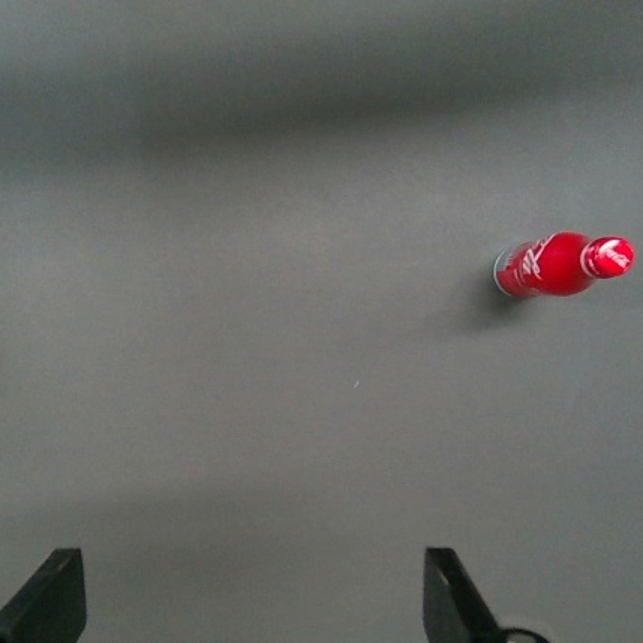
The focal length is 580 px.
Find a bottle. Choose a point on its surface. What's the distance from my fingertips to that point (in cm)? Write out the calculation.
Where the fingertips would meet: pixel (248, 559), depth ≈ 15.5 cm
Bottle: pixel (565, 263), depth ≈ 43.1 cm
Forward = object depth - fingertip depth = 43.1 - 15.5 = 27.6 cm
Right of the fingertips ≈ 22.1 cm
Down from the fingertips ≈ -12.7 cm
Straight-line distance = √(forward² + right² + down²) = √(27.6² + 22.1² + (-12.7)²) = 37.6 cm
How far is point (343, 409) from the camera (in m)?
0.590
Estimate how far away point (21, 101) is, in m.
0.575
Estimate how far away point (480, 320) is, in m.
0.579
